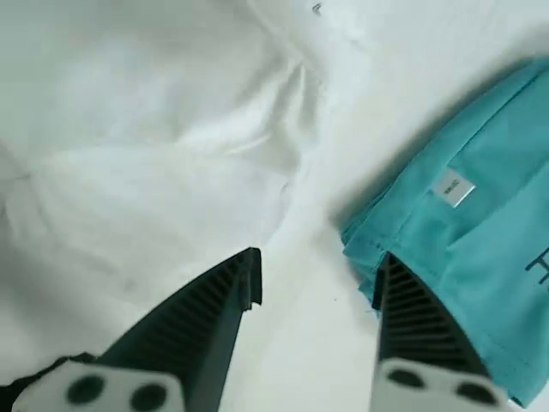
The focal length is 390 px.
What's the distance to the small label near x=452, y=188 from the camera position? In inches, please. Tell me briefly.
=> Roughly 7.3 in from the viewpoint.
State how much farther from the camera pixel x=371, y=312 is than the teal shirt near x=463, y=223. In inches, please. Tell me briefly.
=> by 1.7 in
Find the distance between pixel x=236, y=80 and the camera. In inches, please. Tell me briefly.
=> Its depth is about 7.3 in.
